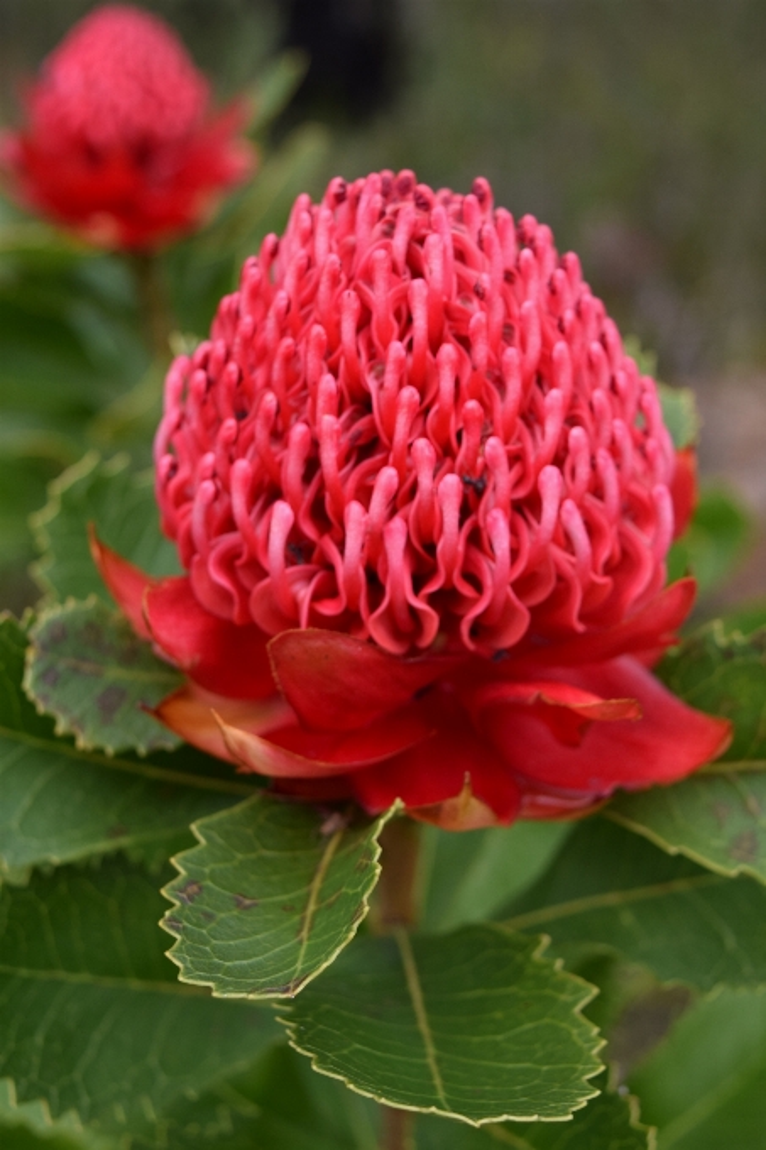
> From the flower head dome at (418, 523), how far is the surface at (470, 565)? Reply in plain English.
Between the flower head dome at (418, 523) and the surface at (470, 565), the distance is 12 mm.
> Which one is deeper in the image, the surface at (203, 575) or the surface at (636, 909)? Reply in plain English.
Between the surface at (203, 575) and the surface at (636, 909), the one that lies farther from the camera is the surface at (636, 909).
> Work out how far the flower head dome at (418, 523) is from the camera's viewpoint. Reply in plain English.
Relative to the camera, the flower head dome at (418, 523) sits at a depth of 307 mm.
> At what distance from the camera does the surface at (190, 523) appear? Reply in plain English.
In camera coordinates, the surface at (190, 523) has a depth of 322 mm.
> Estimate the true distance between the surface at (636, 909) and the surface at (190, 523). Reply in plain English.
The estimated distance from the surface at (190, 523) to the surface at (636, 909) is 128 mm.
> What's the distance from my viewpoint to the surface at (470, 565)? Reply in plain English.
The surface at (470, 565) lies at roughly 311 mm from the camera.
